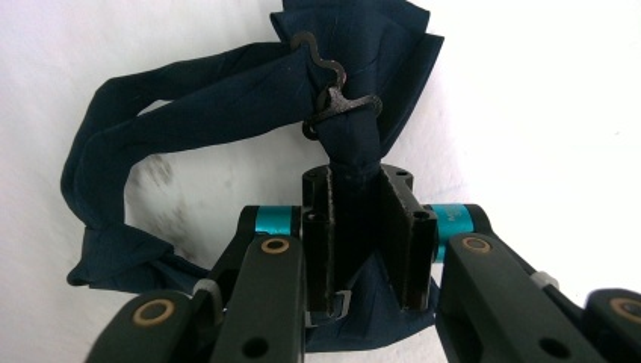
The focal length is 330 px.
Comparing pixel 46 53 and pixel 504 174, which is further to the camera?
pixel 504 174

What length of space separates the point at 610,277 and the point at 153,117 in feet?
0.65

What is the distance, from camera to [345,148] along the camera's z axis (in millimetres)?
88

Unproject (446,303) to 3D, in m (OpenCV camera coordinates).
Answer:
(0.028, 0.027, 0.071)

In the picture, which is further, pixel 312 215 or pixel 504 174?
pixel 504 174

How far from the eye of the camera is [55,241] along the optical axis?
4.28 inches

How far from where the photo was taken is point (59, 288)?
110 mm

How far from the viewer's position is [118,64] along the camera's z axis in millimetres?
109

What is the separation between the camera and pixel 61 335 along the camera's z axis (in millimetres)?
111

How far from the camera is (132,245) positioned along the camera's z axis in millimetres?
83

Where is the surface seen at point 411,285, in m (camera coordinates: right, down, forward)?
(0.022, 0.025, 0.078)

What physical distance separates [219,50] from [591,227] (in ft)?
0.57

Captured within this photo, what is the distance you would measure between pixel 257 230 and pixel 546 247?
0.430ft

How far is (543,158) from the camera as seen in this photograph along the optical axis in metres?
0.14

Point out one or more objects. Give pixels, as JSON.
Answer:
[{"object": "navy bow tie", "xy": [227, 97]}]

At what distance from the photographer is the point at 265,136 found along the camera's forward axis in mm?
119

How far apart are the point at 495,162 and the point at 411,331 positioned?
7.9 cm
